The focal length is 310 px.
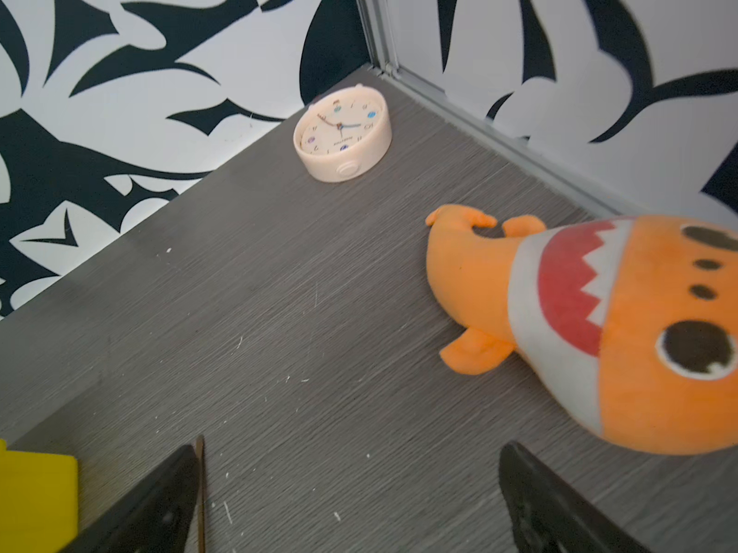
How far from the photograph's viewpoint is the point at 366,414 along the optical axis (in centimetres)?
24.7

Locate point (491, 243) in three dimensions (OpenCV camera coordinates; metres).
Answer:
(0.081, -0.020, 0.209)

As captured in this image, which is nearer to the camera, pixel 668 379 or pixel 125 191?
pixel 668 379

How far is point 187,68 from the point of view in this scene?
43.5 centimetres

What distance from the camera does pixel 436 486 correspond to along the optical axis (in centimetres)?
21.0

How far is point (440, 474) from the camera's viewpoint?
0.213 meters

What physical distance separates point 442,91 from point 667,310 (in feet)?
1.446

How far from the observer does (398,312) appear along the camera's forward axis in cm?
28.0

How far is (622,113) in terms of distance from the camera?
0.279 m

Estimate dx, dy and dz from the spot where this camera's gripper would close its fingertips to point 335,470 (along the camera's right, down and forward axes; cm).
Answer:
(-2.3, 8.7, 14.0)

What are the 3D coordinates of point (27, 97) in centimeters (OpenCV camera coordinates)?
(-43.2, -21.1, 37.8)

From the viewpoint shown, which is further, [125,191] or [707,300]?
[125,191]

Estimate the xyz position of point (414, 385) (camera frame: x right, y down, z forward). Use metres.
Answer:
(0.036, 0.080, 0.245)

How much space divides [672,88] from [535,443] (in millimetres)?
265

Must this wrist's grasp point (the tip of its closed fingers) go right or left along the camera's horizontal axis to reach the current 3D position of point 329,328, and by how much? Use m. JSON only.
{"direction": "left", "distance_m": 0.036}

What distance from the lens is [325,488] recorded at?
231 millimetres

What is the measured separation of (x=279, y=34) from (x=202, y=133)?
185 millimetres

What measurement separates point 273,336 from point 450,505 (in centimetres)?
20.3

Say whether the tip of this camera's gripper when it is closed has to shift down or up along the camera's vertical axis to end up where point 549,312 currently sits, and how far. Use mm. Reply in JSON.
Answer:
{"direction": "up", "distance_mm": 34}

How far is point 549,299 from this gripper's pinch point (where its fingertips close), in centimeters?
12.2

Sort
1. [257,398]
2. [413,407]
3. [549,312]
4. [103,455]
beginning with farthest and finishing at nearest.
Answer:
[103,455] → [257,398] → [413,407] → [549,312]

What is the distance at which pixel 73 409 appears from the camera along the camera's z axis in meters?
0.356

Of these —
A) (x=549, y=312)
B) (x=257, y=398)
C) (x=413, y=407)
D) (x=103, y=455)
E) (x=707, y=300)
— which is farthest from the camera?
(x=103, y=455)

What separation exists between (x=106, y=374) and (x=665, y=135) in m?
0.611

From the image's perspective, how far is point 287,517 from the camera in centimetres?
23.1

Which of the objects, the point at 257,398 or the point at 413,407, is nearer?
the point at 413,407

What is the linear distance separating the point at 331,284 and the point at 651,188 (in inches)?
12.29
